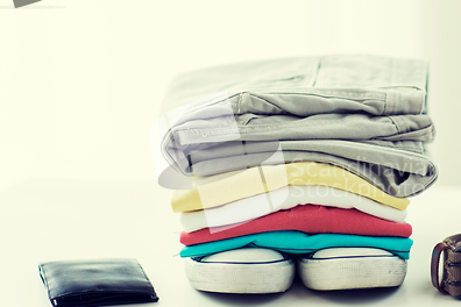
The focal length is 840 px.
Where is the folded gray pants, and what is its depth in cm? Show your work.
Location: (305, 119)
Edge pixels: (163, 112), (431, 121)
Apparent span = √((431 - 163)² + (121 - 112)²) = 268 px
Real span ≈ 27.2 cm
Distance = focal length · real span / apparent span = 840 · 27.2 / 268 = 85.3 cm
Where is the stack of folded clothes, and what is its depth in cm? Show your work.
Location: (296, 170)
Edge pixels: (172, 195), (431, 140)
Apparent span = √((431 - 172)² + (195 - 140)²) = 265 px
Real span ≈ 26.6 cm
Distance = focal length · real span / apparent span = 840 · 26.6 / 265 = 84.3 cm
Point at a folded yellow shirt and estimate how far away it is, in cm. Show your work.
Location: (271, 183)
Edge pixels: (174, 192), (406, 199)
Apparent span = √((406 - 174)² + (199 - 192)²) = 232 px
Real span ≈ 23.2 cm
Distance = focal length · real span / apparent span = 840 · 23.2 / 232 = 84.0 cm
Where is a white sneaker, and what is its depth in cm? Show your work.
Location: (242, 271)
Edge pixels: (186, 272), (293, 271)
Apparent span = √((293 - 186)² + (272 - 271)²) = 107 px
Real span ≈ 10.6 cm
Distance = focal length · real span / apparent span = 840 · 10.6 / 107 = 83.2 cm
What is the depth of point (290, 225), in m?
0.84
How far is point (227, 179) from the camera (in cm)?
83.9
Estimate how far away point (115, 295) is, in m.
0.81
